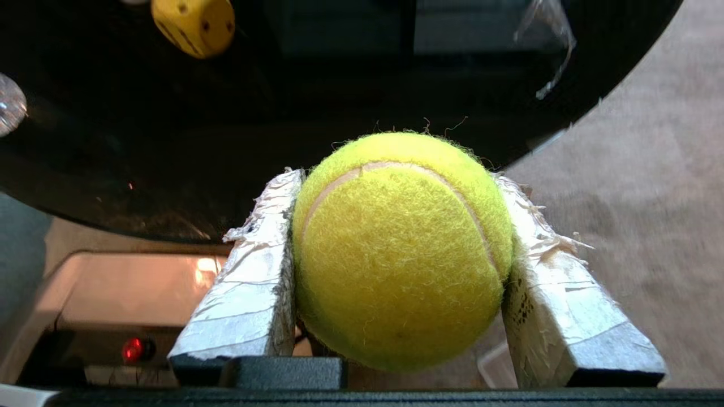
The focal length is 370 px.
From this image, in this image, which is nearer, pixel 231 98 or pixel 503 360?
pixel 231 98

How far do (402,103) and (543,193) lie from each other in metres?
0.503

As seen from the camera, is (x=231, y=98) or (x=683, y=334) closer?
(x=231, y=98)

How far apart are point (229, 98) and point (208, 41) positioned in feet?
0.169

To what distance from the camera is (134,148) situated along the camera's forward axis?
0.323m

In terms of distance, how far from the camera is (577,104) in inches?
11.88

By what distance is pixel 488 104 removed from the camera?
1.010 ft

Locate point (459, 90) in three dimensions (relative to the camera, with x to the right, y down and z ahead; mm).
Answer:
(82, -101, 314)

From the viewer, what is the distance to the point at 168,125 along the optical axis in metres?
0.327

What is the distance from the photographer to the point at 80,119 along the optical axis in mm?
335

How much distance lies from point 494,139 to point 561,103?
6.5 cm

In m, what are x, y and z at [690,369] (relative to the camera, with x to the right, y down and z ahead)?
(0.544, 0.271, 0.603)

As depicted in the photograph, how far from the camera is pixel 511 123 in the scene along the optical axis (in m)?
0.303

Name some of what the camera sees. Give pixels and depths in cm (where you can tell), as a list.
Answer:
- tabletop (282,113): 32.1 cm
- tennis ball (399,249)

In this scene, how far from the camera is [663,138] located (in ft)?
2.319

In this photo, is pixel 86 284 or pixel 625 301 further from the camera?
pixel 625 301

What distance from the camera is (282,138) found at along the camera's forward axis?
0.315 m

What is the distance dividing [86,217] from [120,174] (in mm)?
46
